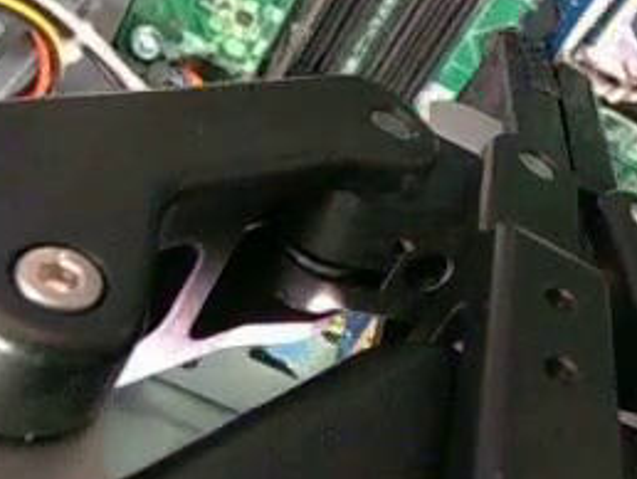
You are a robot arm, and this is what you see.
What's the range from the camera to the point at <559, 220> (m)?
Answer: It's 0.113 m away.
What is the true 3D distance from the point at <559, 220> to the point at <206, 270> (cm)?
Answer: About 4.1 cm.
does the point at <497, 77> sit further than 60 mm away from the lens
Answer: yep
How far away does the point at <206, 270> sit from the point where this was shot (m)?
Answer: The camera is 0.105 m from the point at <206, 270>.
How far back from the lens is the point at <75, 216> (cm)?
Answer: About 8.4 cm from the camera.
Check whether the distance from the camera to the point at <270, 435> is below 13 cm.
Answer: yep
